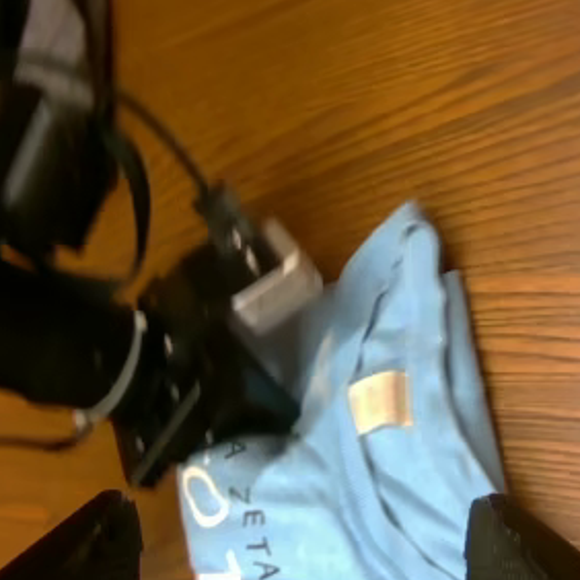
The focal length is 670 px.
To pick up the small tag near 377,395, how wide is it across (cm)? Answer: 3.1 centimeters
